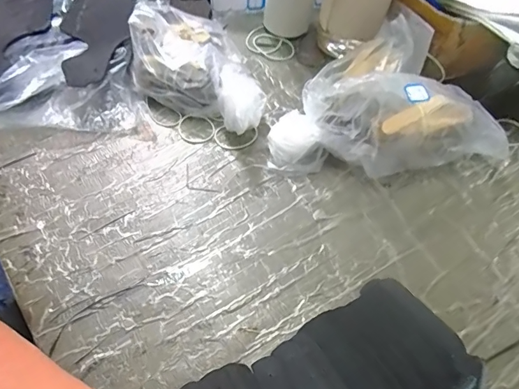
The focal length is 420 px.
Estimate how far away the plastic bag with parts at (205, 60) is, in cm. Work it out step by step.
Edge pixels: (131, 44), (263, 92)
Real size ≈ 17.1 cm
Size in the image = √((263 − 131)² + (92 − 44)²) = 140 px
Distance from the camera = focal length × real size ÷ size in the image = 420 × 17.1 ÷ 140 = 51.3 cm
